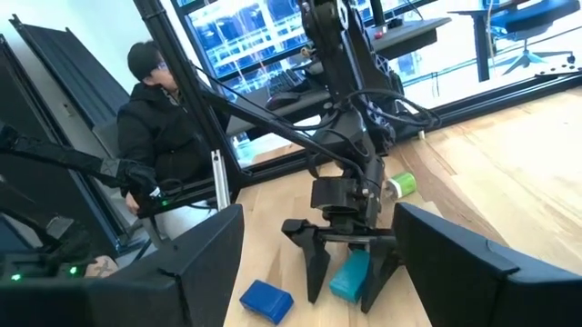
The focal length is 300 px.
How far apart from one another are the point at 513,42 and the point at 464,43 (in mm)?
402

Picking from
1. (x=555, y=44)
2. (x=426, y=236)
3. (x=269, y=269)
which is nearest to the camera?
(x=426, y=236)

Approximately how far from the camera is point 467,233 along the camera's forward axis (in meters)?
0.08

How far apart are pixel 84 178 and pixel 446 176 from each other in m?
2.72

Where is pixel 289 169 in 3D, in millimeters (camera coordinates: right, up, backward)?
(-16, -13, -665)

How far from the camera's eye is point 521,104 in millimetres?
573

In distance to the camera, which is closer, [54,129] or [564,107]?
[564,107]

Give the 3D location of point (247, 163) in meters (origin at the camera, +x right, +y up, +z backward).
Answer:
(-0.125, 0.002, -0.754)

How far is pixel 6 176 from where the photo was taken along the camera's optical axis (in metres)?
2.23

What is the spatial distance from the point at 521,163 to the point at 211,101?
546 millimetres

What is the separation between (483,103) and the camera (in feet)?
1.95

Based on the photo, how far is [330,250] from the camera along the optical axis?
16.13 inches

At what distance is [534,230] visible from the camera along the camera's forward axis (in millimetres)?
322

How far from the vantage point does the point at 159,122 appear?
136.5cm

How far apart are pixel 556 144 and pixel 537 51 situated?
10.159 feet

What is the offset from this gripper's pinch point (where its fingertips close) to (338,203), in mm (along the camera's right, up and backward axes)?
(35, -25, -209)

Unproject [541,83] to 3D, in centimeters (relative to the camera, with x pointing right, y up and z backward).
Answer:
(48.8, 16.1, -58.2)

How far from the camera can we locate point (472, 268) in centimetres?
6.7

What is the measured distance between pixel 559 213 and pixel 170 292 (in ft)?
1.39

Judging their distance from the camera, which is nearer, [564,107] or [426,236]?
[426,236]

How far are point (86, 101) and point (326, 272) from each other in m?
2.74

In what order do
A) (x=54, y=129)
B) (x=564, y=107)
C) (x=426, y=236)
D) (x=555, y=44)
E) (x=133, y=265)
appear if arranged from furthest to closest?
(x=555, y=44), (x=54, y=129), (x=564, y=107), (x=426, y=236), (x=133, y=265)

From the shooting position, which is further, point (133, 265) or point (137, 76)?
point (137, 76)

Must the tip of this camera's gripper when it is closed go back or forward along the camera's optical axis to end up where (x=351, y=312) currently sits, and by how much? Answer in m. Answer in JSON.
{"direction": "forward", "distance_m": 0.205}

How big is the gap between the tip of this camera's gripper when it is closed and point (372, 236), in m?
0.25

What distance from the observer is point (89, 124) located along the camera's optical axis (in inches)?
93.22

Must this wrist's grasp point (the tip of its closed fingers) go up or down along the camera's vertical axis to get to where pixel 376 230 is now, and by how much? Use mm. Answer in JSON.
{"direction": "down", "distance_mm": 60}
